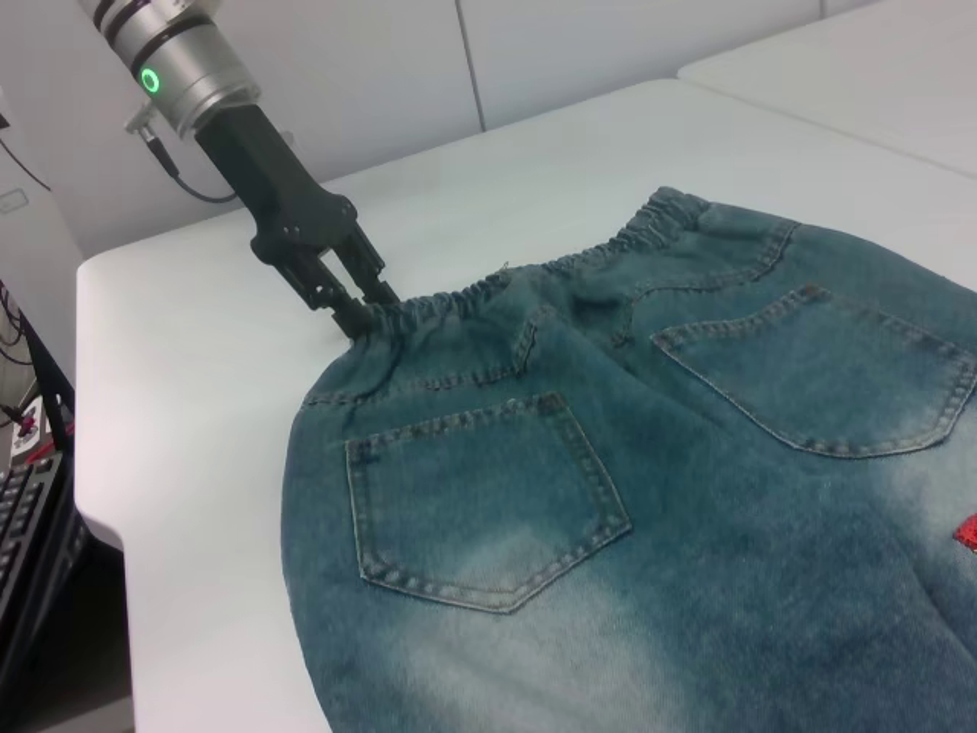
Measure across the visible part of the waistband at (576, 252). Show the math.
True size: about 22.9 cm
Edge pixels: (378, 333), (704, 201)
Size in pixels = sqrt((704 - 378)^2 + (333 - 201)^2) = 352 px
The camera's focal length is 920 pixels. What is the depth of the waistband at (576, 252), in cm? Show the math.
Distance from the camera = focal length * true size / size in pixels = 920 * 22.9 / 352 = 59.9 cm
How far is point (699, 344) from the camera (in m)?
0.494
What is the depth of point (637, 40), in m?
0.934
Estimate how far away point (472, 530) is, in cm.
41.5
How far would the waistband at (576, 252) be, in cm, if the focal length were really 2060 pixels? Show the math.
Distance from the camera = focal length * true size / size in pixels = 2060 * 22.9 / 352 = 134.0 cm
